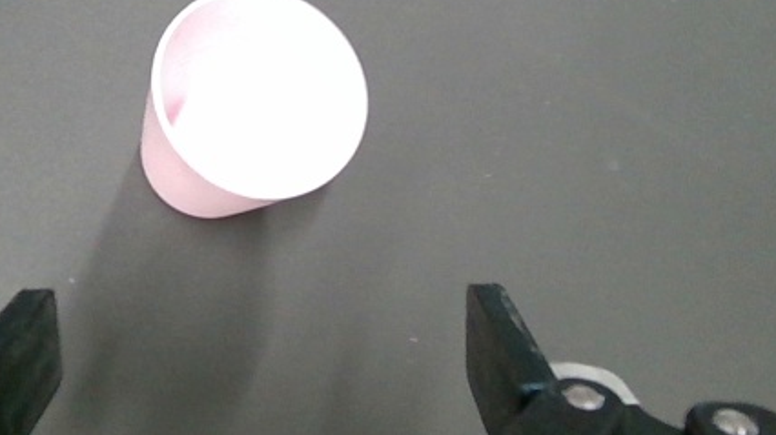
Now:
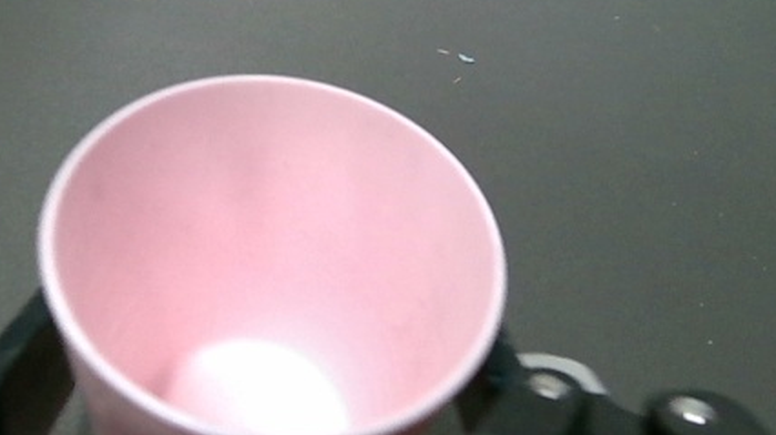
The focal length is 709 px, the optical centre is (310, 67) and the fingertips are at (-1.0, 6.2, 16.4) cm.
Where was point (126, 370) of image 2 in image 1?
[158, 103]
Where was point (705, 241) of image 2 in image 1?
[525, 117]
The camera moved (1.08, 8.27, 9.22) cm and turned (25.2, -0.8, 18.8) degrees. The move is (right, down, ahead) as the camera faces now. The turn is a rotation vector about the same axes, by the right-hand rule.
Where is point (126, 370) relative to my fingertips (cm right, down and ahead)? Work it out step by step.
Match in image 1: (158, 103)
Lens distortion: small
Corrected for the turn = (158, 103) rotated by (-25.2, 0.8, -18.8) degrees = (226, 495)
Parallax in y = 495 − 370 = 125 px
Pixels from centre = 495 − 67 = 428 px
Depth = (focal length × move down − pixels from centre × move ahead) ÷ parallax = (709 × 8.27 − 428 × 9.22) ÷ 125 = (5863.43 − 3946.16) ÷ 125 = 1917.27 ÷ 125 = 15.3 cm
Right of the camera = (x − centre x) × depth ÷ focal length = (126 − 310) × 15.3 ÷ 709 = -4.0 cm
Down from the camera = (y − centre y) × depth ÷ focal length = (370 − 67) × 15.3 ÷ 709 = 6.5 cm
From the fingertips = (right, down, depth) − fingertips = (-4.0, 6.5, 15.3) − (-1.0, 6.2, 16.4) = (-3.0, 0.3, -1.1) cm
Would the fingertips close on that exact spot? maybe
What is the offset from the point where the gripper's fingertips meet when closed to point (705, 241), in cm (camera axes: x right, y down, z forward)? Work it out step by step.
Match in image 1: (525, 117)
Lens distortion: small
Corrected for the turn = (525, 117) rotated by (-25.2, 0.8, -18.8) degrees = (622, 369)
Parallax in y = 369 − 241 = 128 px
Pixels from centre = 369 − 67 = 302 px
Depth = (focal length × move down − pixels from centre × move ahead) ÷ parallax = (709 × 8.27 − 302 × 9.22) ÷ 128 = (5863.43 − 2784.44) ÷ 128 = 3078.99 ÷ 128 = 24.1 cm
Right of the camera ≈ 13.6 cm
Down from the camera ≈ 6.0 cm
From the fingertips = (right, down, depth) − fingertips = (13.6, 6.0, 24.1) − (-1.0, 6.2, 16.4) = (14.6, -0.2, 7.7) cm
Would the fingertips close on that exact spot? no
